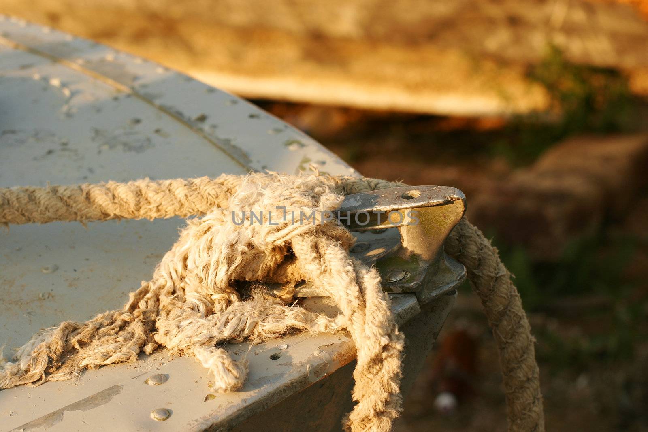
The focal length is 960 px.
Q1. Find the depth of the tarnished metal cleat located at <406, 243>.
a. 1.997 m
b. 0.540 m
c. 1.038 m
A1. b

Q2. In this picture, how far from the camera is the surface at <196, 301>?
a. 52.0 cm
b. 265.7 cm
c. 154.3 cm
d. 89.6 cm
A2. a

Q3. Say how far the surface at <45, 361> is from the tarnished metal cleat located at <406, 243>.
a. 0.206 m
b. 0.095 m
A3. a

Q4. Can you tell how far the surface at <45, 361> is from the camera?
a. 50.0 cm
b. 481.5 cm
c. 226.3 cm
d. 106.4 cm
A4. a

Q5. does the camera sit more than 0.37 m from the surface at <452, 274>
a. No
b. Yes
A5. b

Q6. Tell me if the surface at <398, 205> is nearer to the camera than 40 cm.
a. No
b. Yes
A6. a

